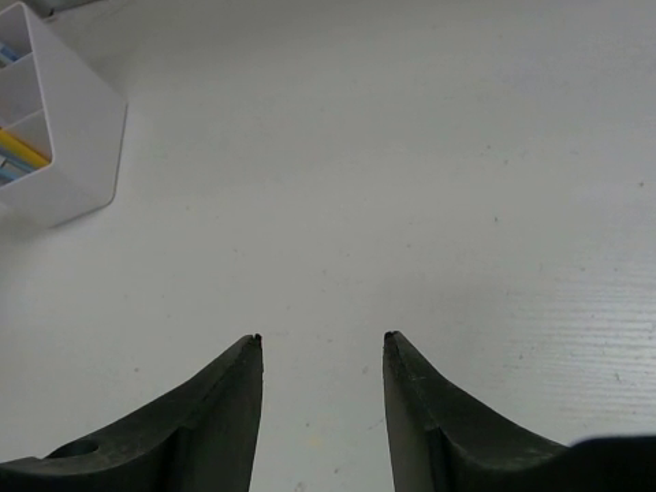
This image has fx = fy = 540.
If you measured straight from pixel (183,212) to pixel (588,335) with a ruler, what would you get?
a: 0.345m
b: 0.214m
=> a
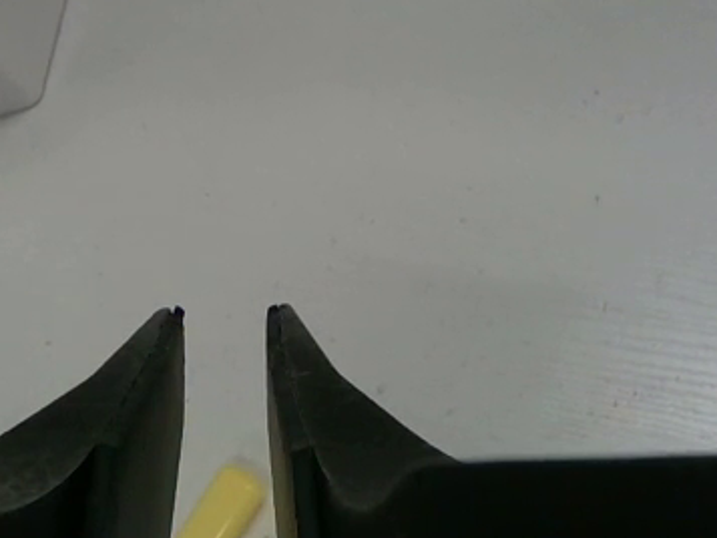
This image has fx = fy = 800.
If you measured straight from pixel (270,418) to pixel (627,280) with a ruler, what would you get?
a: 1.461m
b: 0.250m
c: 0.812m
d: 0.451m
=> b
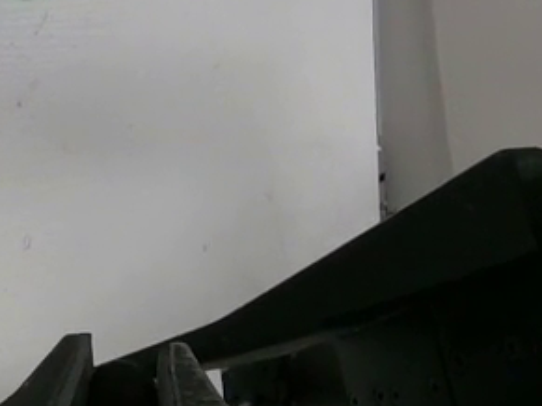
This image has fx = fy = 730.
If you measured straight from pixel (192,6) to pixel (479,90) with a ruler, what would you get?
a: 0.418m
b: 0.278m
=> a
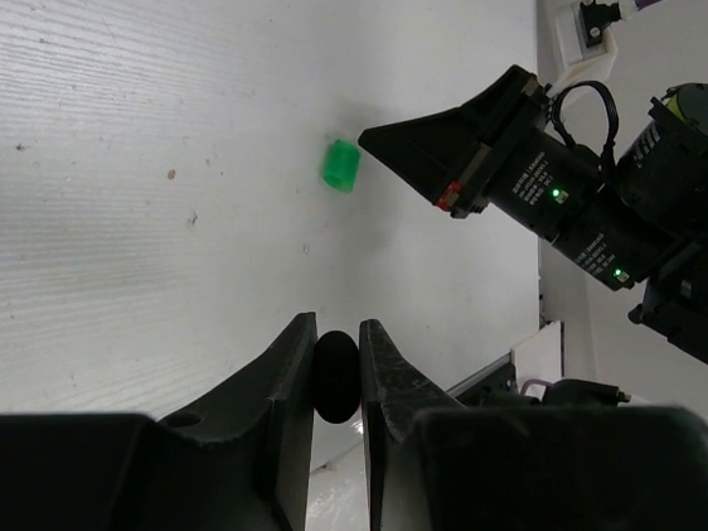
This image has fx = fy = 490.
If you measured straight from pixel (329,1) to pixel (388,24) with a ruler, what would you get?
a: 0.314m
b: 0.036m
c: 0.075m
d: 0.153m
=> c
